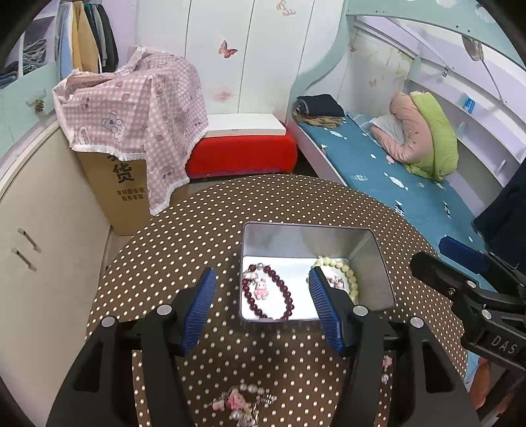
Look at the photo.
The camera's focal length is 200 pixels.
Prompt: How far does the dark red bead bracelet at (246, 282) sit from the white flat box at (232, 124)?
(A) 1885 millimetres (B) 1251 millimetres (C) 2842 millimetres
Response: (B) 1251 millimetres

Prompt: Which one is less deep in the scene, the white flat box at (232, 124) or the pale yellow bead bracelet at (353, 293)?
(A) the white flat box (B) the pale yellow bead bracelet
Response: (B) the pale yellow bead bracelet

